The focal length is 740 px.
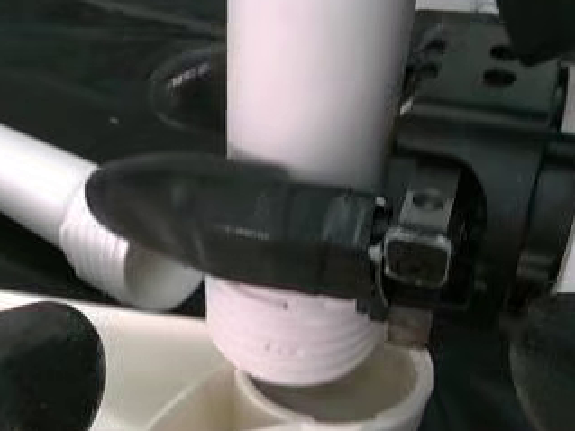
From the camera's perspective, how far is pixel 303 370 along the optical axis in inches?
6.73

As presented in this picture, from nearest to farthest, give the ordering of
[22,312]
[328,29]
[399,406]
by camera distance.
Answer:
[22,312] < [328,29] < [399,406]

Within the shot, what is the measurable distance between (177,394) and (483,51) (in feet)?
0.388

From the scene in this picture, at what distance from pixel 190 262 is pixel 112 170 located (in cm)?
2.5

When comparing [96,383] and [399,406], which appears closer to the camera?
[96,383]

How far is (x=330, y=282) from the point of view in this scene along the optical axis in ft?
0.452

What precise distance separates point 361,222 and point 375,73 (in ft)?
0.090

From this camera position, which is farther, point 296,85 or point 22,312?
point 296,85

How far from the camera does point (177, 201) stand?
0.142m

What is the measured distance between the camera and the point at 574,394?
0.084 meters

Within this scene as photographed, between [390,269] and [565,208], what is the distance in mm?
34

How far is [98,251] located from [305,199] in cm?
13.7

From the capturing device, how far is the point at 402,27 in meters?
0.137

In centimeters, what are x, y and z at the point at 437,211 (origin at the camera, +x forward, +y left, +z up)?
(13.2, -2.6, 0.0)

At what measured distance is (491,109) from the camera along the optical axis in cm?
14.0

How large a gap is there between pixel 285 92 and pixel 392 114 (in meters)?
0.022

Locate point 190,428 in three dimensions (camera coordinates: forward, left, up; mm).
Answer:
(188, 26, -56)

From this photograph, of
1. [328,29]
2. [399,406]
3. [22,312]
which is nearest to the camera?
[22,312]

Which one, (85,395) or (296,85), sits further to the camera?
(296,85)

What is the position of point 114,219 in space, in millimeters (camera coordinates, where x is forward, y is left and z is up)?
(155, 37, -1)

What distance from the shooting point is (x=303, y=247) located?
0.134 m

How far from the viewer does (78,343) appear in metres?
0.089

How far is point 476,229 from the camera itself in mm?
141
